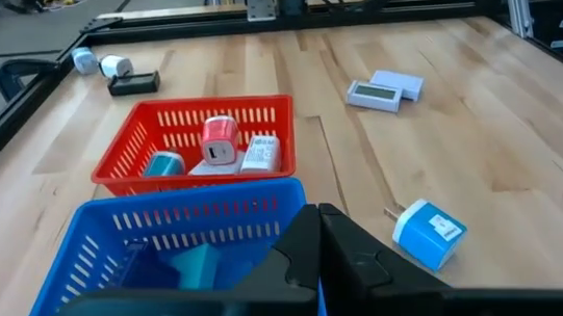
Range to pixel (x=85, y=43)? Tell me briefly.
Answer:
585 mm.
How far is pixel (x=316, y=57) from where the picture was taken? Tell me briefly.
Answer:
Around 513 mm.
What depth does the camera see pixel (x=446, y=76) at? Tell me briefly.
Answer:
452 mm or so.
